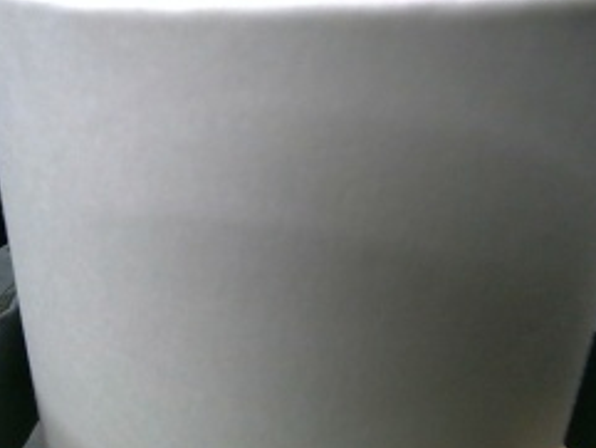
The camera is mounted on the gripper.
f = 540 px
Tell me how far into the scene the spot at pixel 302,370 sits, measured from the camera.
5.1 centimeters
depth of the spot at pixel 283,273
4.7 centimeters
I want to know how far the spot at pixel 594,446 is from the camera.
8.2 centimeters
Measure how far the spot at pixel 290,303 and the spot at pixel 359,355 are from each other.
0.9 centimeters
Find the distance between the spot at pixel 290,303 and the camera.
4.8 centimeters
